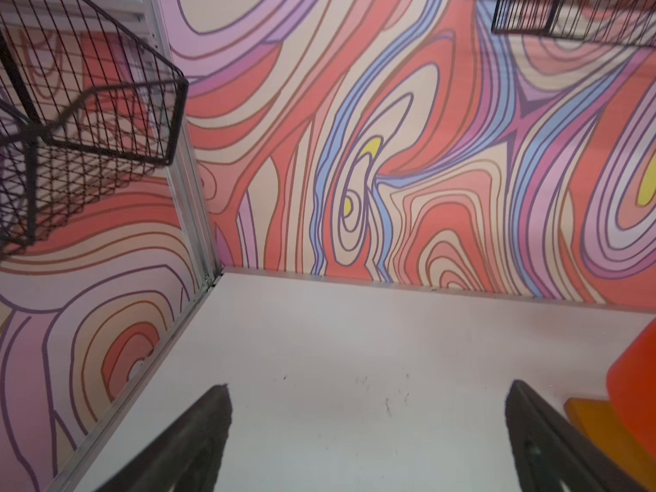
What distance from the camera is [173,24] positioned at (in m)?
0.414

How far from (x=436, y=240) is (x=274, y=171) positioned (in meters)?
0.307

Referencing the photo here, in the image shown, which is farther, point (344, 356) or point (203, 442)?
point (344, 356)

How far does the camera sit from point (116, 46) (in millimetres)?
384

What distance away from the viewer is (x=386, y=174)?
468 millimetres

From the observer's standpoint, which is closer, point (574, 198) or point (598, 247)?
point (574, 198)

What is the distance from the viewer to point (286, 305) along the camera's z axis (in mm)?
505

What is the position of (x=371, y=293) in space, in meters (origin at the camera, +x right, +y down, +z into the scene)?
(0.083, 0.080, 0.524)

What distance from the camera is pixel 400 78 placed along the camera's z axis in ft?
1.303

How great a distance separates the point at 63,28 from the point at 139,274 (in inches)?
11.06

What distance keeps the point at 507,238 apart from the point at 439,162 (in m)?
0.185

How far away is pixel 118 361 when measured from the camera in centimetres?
43.9

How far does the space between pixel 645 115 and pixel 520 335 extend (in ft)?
1.141

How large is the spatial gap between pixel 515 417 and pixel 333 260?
19.15 inches

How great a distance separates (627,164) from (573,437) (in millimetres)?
542

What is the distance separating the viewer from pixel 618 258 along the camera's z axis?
1.508 ft

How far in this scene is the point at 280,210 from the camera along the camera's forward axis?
0.535 m

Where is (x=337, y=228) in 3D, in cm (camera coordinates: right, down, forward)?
(2.1, -3.0, 53.3)

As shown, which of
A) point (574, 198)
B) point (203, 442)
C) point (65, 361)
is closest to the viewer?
point (203, 442)

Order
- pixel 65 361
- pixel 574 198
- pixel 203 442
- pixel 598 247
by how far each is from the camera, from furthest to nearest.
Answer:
pixel 598 247 > pixel 574 198 > pixel 65 361 > pixel 203 442

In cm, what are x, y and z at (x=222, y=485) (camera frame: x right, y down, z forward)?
(-10.3, 22.4, 31.2)

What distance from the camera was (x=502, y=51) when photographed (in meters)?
0.357
